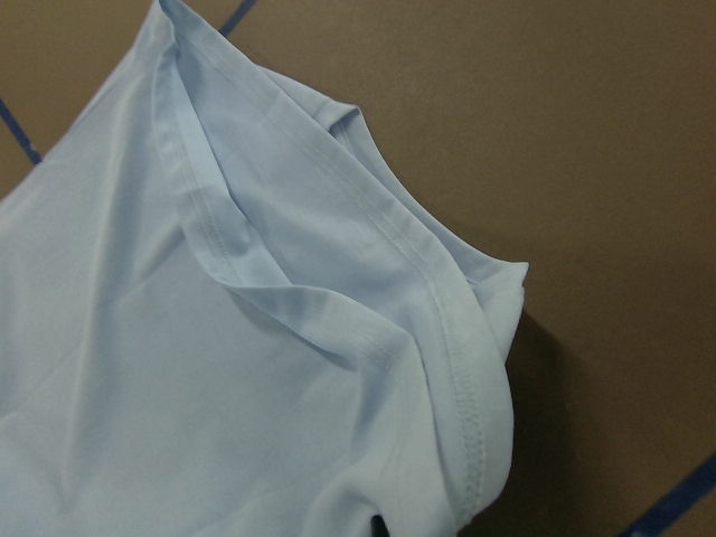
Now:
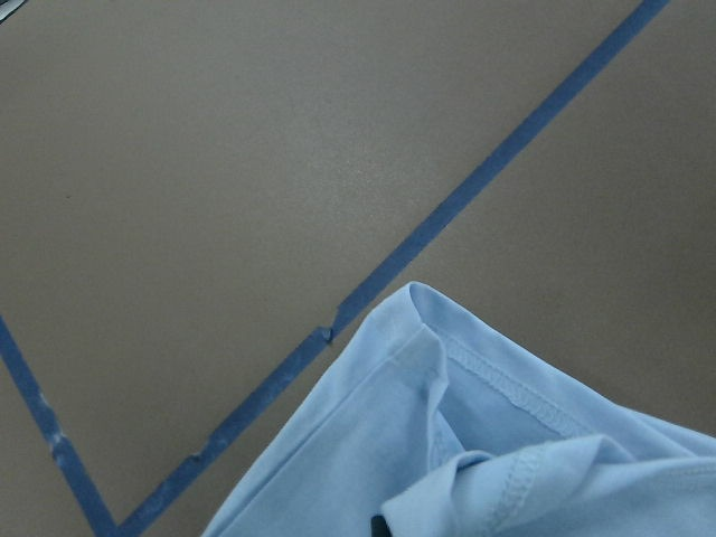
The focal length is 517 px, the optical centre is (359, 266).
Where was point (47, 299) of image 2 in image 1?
[29, 89]
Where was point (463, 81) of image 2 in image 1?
out of view
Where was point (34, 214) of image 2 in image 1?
[17, 37]
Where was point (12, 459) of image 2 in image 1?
[19, 178]
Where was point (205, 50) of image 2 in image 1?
out of view
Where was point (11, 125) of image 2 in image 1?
out of view
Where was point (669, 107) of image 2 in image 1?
out of view
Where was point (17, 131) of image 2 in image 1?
out of view
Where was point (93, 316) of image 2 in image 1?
[55, 95]
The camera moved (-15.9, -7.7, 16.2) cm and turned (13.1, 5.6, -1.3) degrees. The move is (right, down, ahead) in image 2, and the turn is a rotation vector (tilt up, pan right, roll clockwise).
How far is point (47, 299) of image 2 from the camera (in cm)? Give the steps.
Same point in image 1: (29, 89)
Lens distortion: small
Corrected for the turn = (29, 89) rotated by (-13.1, -5.6, 1.3) degrees = (-24, 198)
Shift in y = 198 - 299 = -101 px
Pixels from centre = 198 - 266 = -68 px
Depth = (focal length * move down - pixels from centre * move ahead) / shift = (517 * (-7.7) - (-68) * 16.2) / (-101) = (-3980.9 - (-1101.6)) / (-101) = -2879.3 / (-101) = 28.5 cm
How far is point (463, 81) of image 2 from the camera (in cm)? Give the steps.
Same point in image 1: out of view, so can't triangulate
Depth ≈ 26.9 cm
